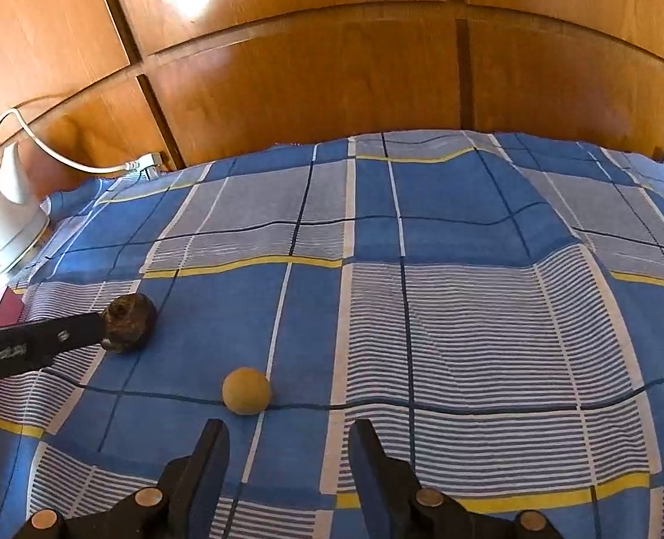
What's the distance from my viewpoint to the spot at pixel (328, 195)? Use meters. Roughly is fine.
That's 0.31m.
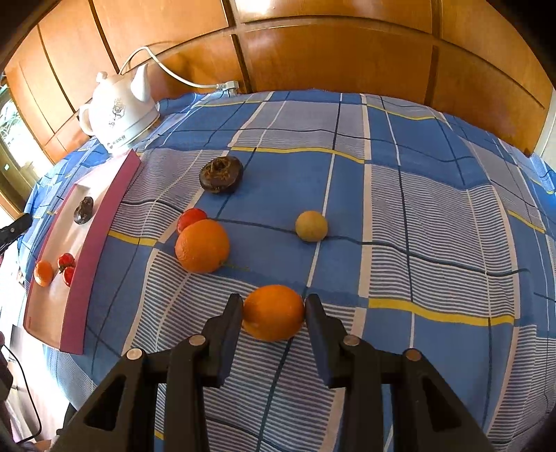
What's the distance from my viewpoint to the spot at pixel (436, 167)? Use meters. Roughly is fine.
That's 0.19m.
